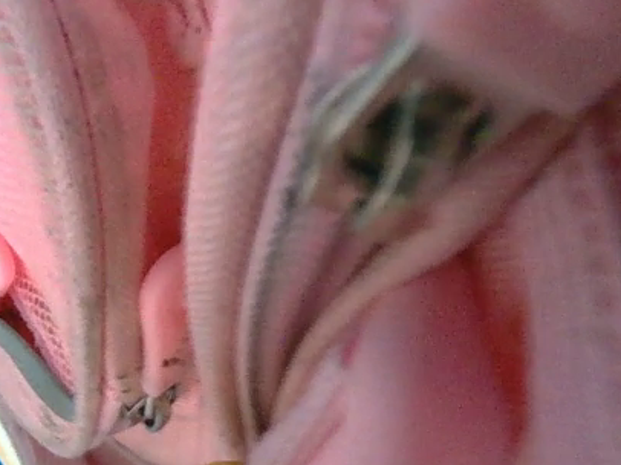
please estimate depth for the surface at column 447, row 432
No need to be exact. Estimated at 6 centimeters.
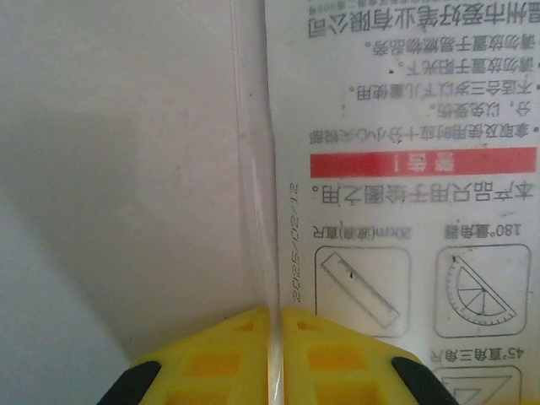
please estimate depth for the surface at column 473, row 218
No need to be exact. Estimated at 8 centimeters.
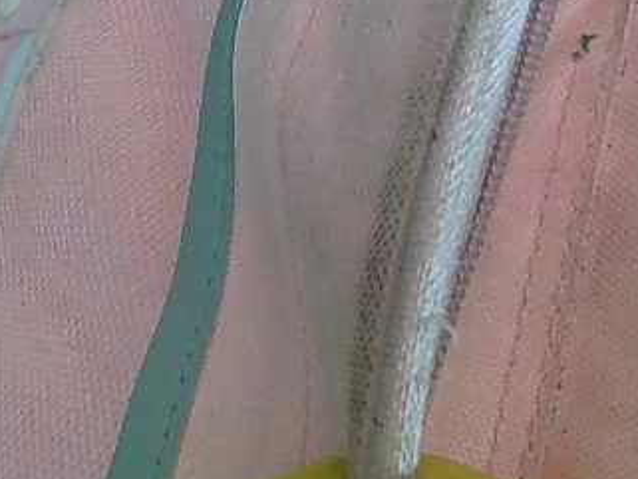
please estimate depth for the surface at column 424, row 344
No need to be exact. Estimated at 8 centimeters.
